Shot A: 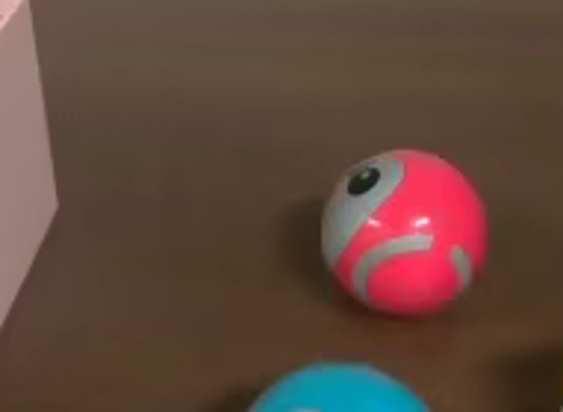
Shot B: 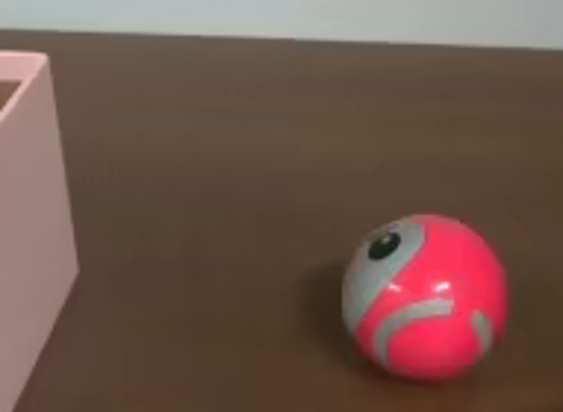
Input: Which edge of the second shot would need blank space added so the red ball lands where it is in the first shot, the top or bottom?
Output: bottom
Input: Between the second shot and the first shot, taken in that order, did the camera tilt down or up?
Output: down
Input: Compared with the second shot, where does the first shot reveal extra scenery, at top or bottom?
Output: bottom
